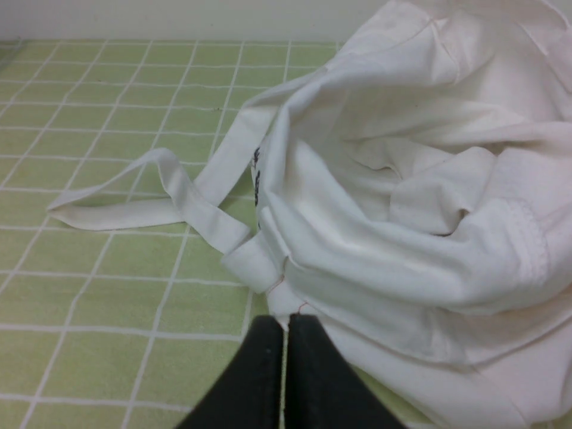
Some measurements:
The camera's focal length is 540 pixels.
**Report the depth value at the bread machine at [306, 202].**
I can't spot any bread machine.

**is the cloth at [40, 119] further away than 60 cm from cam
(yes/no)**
no

